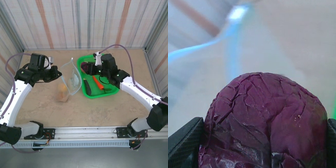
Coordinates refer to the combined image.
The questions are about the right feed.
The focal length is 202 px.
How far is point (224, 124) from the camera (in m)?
0.081
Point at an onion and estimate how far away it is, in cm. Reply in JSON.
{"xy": [263, 129], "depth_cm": 7.7}
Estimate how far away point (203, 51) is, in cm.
74.7
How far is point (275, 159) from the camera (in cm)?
7.2
